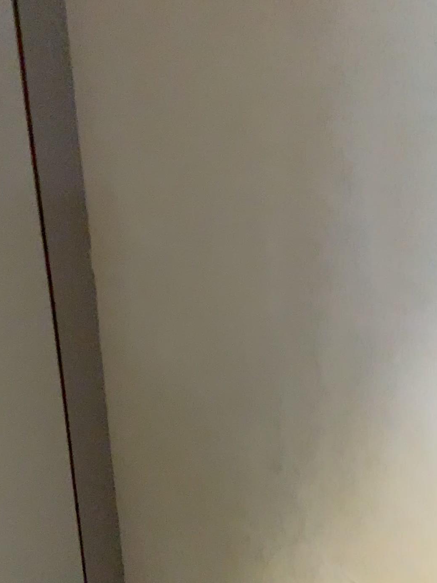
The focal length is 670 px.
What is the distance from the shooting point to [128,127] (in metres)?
0.58

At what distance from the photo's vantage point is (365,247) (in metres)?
0.35

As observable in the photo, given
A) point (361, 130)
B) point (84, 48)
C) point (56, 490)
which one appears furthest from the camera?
point (56, 490)

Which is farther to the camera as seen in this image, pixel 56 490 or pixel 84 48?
pixel 56 490

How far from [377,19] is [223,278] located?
8.6 inches

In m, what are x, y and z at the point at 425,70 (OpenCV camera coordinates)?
(0.09, -0.10, 0.30)

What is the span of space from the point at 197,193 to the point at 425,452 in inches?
9.9

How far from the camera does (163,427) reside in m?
0.64

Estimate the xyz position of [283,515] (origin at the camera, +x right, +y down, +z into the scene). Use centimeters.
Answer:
(5, 16, 47)

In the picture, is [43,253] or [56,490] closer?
[43,253]

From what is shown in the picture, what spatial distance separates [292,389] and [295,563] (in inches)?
5.3

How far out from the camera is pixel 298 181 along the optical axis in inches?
15.4

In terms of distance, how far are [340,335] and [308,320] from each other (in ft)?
0.09

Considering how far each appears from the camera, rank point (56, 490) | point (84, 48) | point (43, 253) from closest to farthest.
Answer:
1. point (84, 48)
2. point (43, 253)
3. point (56, 490)

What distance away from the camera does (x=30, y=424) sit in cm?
73

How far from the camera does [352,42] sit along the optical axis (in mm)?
334

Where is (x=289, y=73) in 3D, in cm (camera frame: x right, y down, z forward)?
(4, -12, 38)

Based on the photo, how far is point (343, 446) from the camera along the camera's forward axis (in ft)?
1.31

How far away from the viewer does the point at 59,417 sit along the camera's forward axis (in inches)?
29.5

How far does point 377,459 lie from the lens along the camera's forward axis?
37cm

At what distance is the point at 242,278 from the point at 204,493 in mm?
226

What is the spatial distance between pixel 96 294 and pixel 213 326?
0.80 feet
